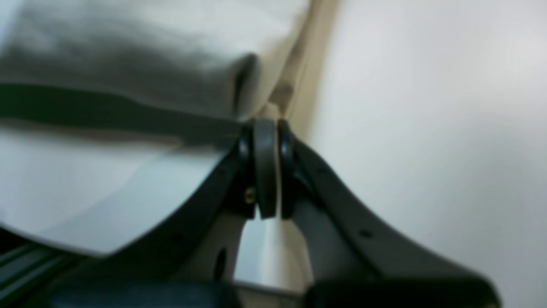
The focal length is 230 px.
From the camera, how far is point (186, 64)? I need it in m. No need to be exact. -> Approximately 0.11 m
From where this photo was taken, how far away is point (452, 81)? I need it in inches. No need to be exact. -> Approximately 5 in
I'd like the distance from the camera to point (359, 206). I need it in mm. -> Approximately 68 mm
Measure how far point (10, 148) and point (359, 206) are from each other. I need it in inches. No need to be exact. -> Approximately 7 in
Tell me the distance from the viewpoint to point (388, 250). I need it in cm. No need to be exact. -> Approximately 5 cm
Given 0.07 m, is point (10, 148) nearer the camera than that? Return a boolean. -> False
